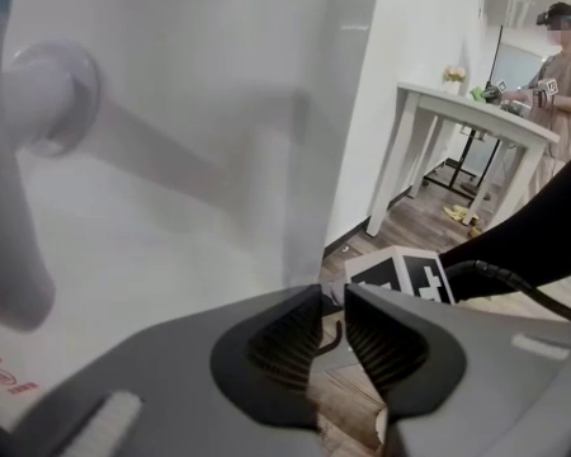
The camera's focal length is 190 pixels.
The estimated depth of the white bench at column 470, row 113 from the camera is 36.2 cm.
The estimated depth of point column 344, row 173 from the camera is 58.0 cm.
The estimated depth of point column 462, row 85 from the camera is 105.7 cm.
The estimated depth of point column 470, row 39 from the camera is 65.2 cm.
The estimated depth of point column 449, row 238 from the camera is 91.9 cm.
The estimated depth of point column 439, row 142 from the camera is 135.7 cm.
